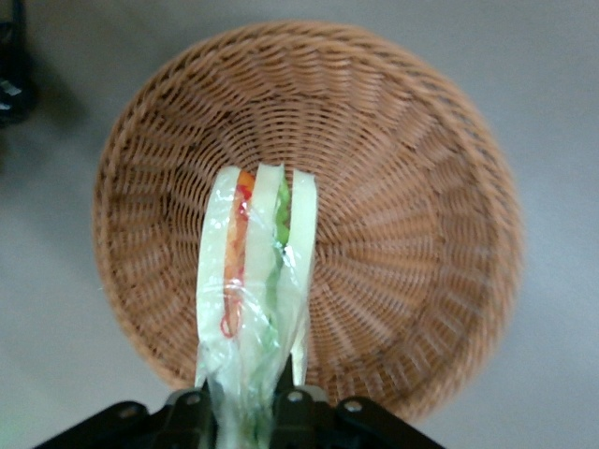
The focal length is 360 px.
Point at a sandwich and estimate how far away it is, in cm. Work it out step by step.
Location: (254, 280)
Edge pixels: (197, 302), (307, 311)
Span in pixels = sqrt((307 - 197)**2 + (311 - 302)**2) = 110 px
Actual span ~ 4.2 cm
Distance from the camera = focal length * actual span / span in pixels = 360 * 4.2 / 110 = 13.7 cm
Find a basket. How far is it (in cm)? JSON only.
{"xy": [403, 225], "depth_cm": 26.9}
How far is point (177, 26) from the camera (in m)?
0.280
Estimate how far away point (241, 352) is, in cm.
12.9
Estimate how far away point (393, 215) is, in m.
0.270
